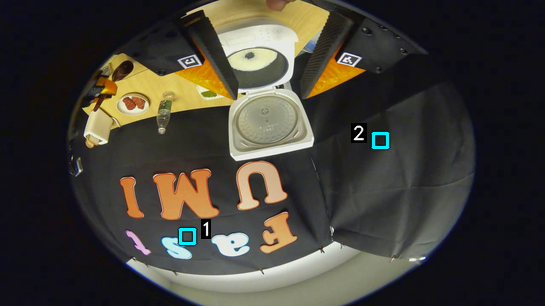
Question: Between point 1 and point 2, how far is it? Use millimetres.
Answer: roughly 1153 mm

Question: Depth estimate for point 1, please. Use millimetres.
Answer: Close to 523 mm.

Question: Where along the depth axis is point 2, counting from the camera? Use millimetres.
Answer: Around 469 mm.

